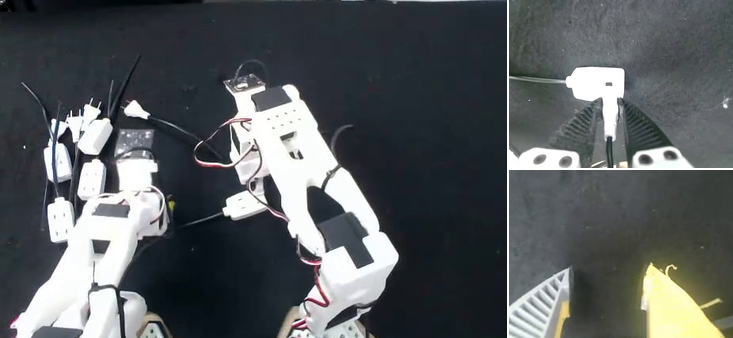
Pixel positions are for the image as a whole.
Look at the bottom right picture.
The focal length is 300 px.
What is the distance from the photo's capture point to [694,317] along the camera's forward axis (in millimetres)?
95

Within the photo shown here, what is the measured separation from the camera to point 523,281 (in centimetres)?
12.6

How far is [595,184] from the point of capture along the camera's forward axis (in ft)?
0.406

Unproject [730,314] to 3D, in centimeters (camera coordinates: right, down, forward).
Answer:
(4.8, 2.6, 13.6)

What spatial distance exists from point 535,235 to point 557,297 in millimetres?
34

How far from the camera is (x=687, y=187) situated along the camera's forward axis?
128 millimetres

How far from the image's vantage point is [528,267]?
0.126 metres

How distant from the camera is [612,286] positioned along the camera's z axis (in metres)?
0.130

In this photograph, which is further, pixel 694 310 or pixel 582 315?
pixel 582 315

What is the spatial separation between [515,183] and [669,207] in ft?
0.217

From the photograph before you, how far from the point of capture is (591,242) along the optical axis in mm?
127

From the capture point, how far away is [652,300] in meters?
0.107

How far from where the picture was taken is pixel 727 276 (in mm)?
134

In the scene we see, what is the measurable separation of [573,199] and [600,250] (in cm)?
2.5

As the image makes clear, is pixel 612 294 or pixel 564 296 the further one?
pixel 612 294

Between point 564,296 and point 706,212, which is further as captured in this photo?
point 706,212

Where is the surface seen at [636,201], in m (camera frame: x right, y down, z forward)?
(0.007, -0.022, 0.126)

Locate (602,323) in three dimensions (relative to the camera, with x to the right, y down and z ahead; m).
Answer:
(-0.008, 0.030, 0.132)

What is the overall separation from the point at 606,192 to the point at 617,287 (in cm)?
4.1

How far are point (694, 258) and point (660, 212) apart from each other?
0.025 metres

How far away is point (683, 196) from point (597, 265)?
0.156 feet
